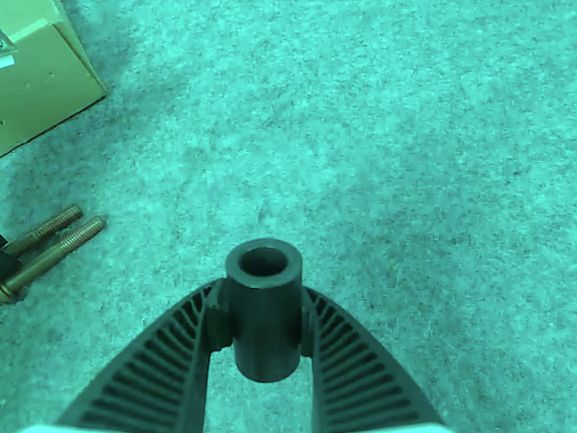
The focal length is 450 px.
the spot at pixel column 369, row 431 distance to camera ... 7.9cm
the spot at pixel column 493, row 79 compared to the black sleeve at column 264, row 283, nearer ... the black sleeve at column 264, row 283
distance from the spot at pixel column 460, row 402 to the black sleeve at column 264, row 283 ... 15.0cm
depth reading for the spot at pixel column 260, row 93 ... 31.4cm
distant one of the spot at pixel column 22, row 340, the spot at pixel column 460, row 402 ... the spot at pixel column 22, row 340
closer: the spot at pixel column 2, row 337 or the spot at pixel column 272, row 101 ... the spot at pixel column 2, row 337
